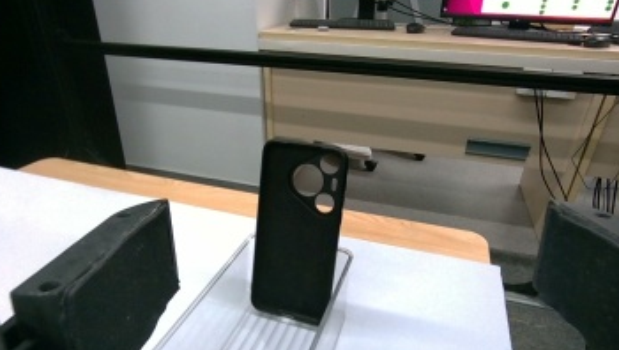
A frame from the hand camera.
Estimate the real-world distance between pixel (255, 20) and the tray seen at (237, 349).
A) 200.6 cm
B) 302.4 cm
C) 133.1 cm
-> C
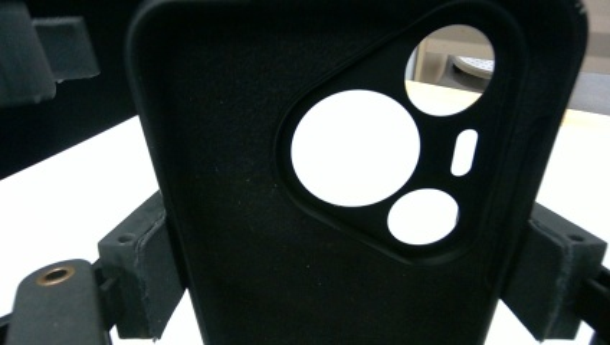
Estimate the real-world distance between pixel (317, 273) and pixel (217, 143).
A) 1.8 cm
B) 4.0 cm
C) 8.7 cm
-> B
